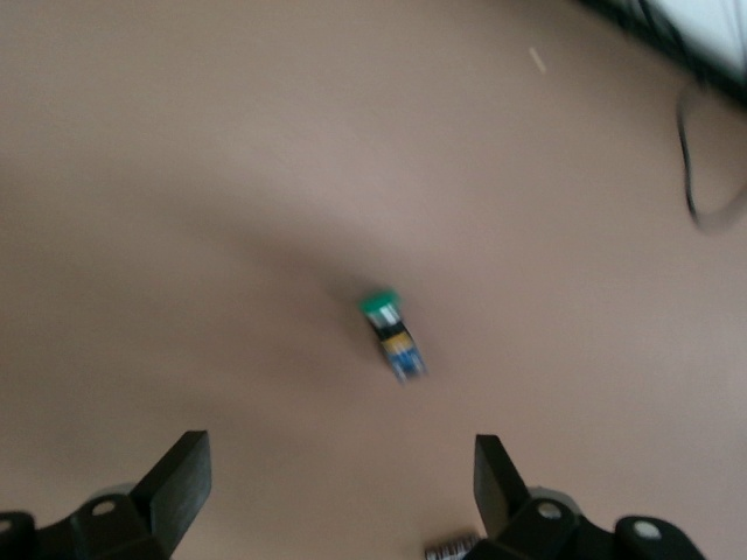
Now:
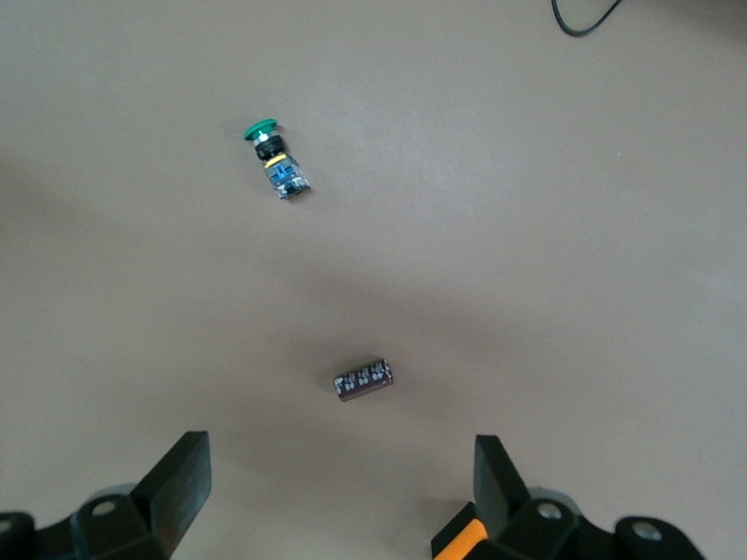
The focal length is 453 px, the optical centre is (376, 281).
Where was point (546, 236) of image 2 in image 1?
[649, 409]
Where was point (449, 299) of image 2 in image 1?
[549, 468]
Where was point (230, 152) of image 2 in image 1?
[332, 312]
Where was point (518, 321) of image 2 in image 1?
[612, 489]
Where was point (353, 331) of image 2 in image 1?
[446, 500]
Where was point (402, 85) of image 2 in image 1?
[528, 255]
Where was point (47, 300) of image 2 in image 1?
[86, 465]
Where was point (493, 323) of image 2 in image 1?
[587, 491]
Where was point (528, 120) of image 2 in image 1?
[647, 299]
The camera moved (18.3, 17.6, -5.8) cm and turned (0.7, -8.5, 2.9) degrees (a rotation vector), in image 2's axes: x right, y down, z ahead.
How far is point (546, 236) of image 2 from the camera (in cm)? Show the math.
Same point in image 1: (649, 409)
Lens distortion: small
Without the rotation = (649, 409) rotated by (-0.7, 8.5, -2.9) degrees = (759, 412)
Shift in x = 759 - 546 = 213 px
Pixels from centre = 759 - 376 = 383 px
Depth = (focal length * move right - pixels from centre * move ahead) / shift = (453 * 18.3 - 383 * (-5.8)) / 213 = (8289.9 - (-2221.4)) / 213 = 10511.3 / 213 = 49.3 cm
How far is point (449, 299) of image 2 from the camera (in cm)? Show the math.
Same point in image 1: (549, 468)
Lens distortion: small
Without the rotation = (549, 468) rotated by (-0.7, 8.5, -2.9) degrees = (643, 477)
Shift in x = 643 - 449 = 194 px
Pixels from centre = 643 - 376 = 267 px
Depth = (focal length * move right - pixels from centre * move ahead) / shift = (453 * 18.3 - 267 * (-5.8)) / 194 = (8289.9 - (-1548.6)) / 194 = 9838.5 / 194 = 50.7 cm
